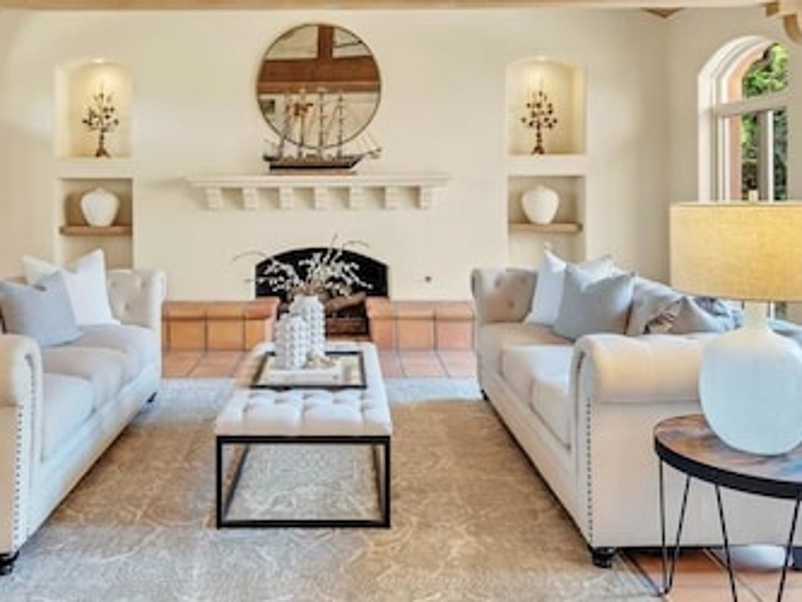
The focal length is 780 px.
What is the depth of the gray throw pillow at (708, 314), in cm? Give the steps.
Edge pixels: (674, 316), (737, 316)
Physical span ~ 27.4 cm
Span in pixels = 737 - 674 = 63 px
Distance = focal length * physical span / span in pixels = 780 * 27.4 / 63 = 339.2 cm
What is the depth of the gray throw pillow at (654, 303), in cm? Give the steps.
Edge pixels: (648, 279), (636, 336)
Physical span ~ 28.1 cm
Span in pixels = sqrt((648 - 636)**2 + (336 - 279)**2) = 58 px
Distance = focal length * physical span / span in pixels = 780 * 28.1 / 58 = 377.9 cm
